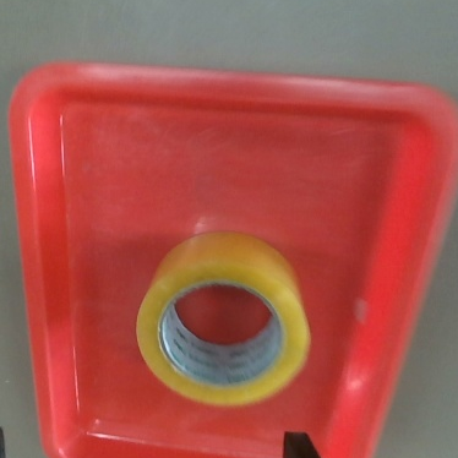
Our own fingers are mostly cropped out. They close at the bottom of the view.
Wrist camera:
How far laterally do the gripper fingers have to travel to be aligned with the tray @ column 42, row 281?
My estimate is 8.4 centimetres left.
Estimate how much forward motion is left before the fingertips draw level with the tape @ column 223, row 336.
About 20.1 centimetres along the axis.
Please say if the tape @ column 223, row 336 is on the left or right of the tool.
My answer: right.
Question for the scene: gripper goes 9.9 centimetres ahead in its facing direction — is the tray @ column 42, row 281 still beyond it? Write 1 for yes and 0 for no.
1
